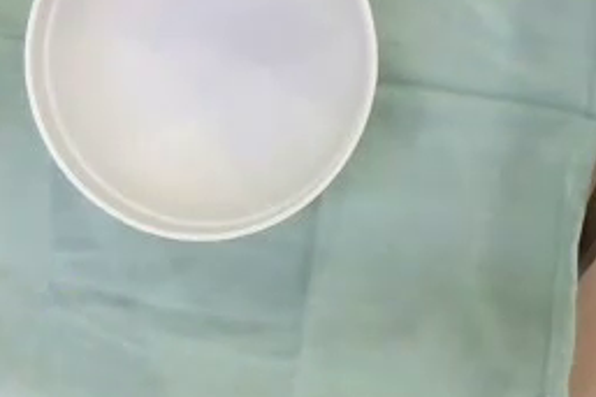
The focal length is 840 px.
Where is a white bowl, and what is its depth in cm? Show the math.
Position in the image: (202, 29)
Edges: (26, 59), (376, 59)
Apparent size = 376 − 26 = 350 px
Real size ≈ 12.0 cm
Distance = focal length × real size / apparent size = 840 × 12.0 / 350 = 28.8 cm
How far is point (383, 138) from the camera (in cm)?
30.2
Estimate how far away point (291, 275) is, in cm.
32.2
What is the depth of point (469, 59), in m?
0.291
